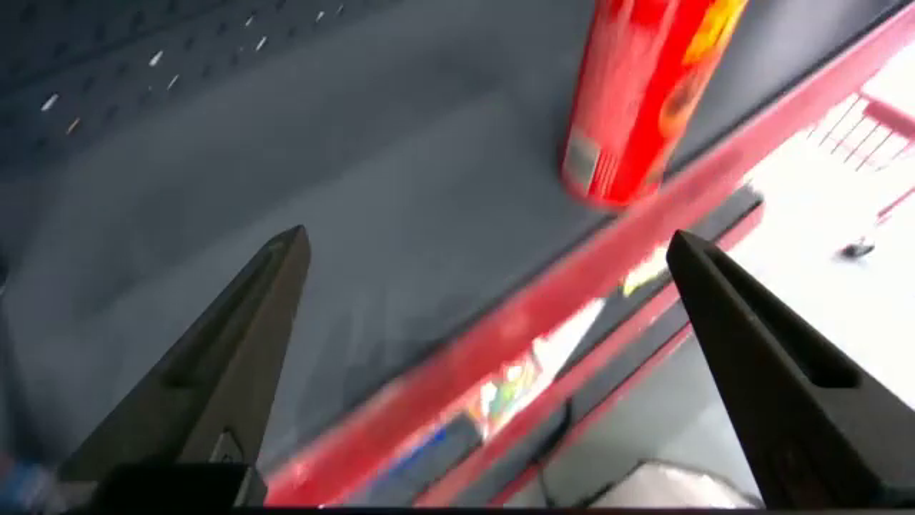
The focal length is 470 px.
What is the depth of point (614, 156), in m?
0.273
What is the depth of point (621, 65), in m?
0.232
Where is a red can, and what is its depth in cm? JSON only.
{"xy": [659, 40], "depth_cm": 21.5}
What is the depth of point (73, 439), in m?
0.240
